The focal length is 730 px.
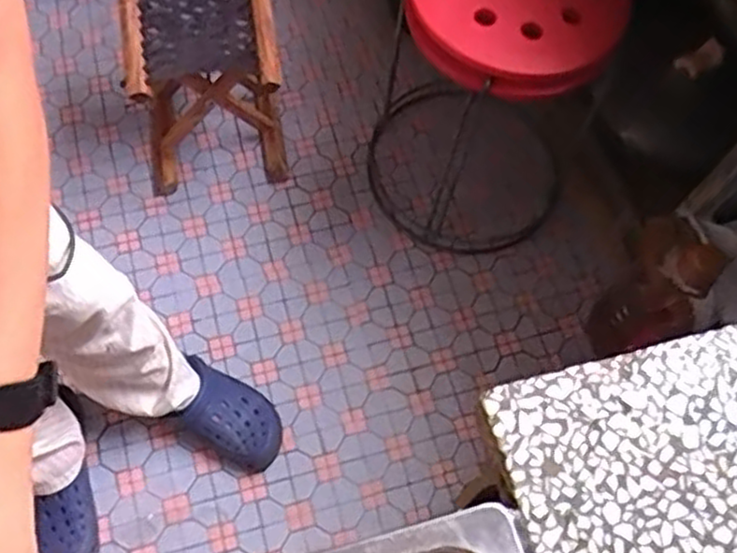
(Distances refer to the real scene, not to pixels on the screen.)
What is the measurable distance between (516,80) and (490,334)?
1.644 feet

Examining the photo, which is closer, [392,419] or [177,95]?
[392,419]

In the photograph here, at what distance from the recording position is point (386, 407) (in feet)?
3.986

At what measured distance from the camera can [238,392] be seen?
3.849 feet

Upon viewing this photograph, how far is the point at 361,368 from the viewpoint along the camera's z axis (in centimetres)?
123.8

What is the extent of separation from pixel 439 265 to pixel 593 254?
28.3 cm

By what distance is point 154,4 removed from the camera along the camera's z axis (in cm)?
118.3

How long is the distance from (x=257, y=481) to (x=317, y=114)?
708 millimetres

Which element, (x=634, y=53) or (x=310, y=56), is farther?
(x=310, y=56)

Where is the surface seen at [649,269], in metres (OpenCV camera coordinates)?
(0.468, -0.013, 1.216)

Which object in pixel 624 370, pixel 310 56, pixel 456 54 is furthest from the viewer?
pixel 310 56

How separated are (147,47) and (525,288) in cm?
76.9

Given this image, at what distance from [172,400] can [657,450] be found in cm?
81.1

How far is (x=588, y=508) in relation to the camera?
390 millimetres

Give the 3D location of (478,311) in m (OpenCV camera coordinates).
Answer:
(0.196, 0.061, 1.307)

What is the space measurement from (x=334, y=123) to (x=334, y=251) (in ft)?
0.906

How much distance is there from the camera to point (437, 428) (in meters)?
1.206

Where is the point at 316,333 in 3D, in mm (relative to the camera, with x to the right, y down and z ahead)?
(-89, 97, 1257)

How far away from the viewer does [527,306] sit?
4.387ft

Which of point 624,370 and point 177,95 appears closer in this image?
point 624,370

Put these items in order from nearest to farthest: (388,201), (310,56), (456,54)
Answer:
(456,54) < (388,201) < (310,56)

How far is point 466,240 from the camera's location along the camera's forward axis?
1319 mm

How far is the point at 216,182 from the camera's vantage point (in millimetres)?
1365
